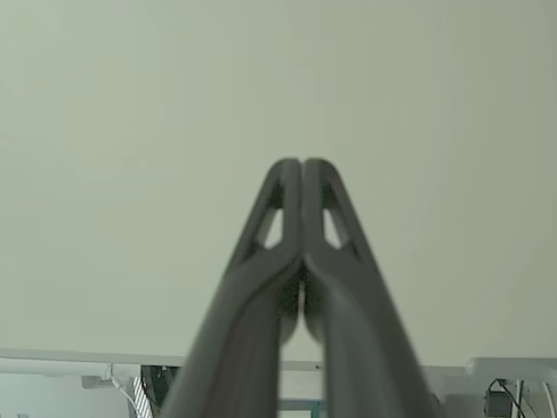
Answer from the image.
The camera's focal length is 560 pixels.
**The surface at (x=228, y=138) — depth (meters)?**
0.775 m

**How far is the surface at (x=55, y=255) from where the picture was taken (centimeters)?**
91.7 cm

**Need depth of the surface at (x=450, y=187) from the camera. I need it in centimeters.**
79.7 cm

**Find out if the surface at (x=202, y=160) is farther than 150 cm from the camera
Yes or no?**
no

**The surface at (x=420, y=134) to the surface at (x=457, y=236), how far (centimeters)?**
19.1 cm

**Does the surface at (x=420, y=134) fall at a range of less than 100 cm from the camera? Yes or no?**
yes

